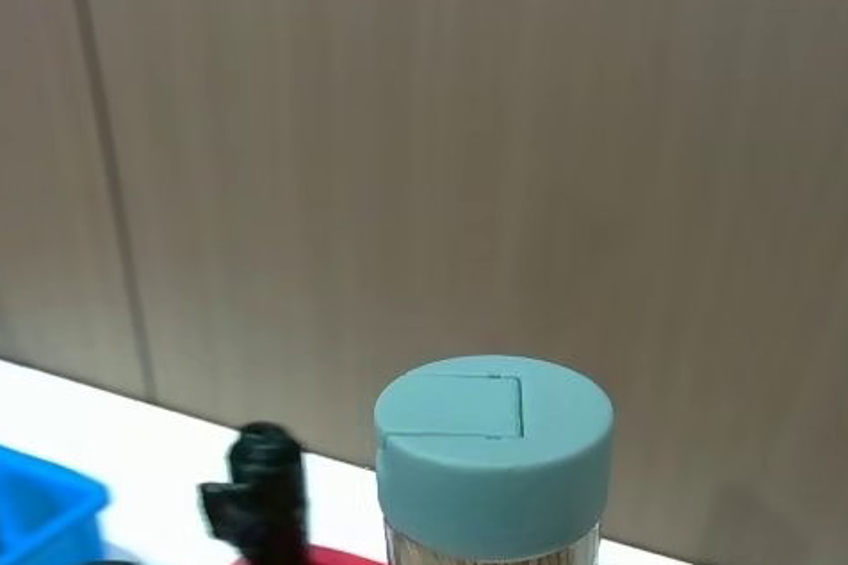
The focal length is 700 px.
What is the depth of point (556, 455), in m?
0.117
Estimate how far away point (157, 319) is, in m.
0.626
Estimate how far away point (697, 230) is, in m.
0.425
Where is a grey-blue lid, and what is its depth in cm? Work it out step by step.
Position in the image: (492, 444)
Opposite edges: (376, 458), (610, 458)
Apparent span = 610 - 376 = 234 px
Actual span ≈ 4.2 cm
Distance = focal length * actual span / apparent span = 700 * 4.2 / 234 = 12.6 cm
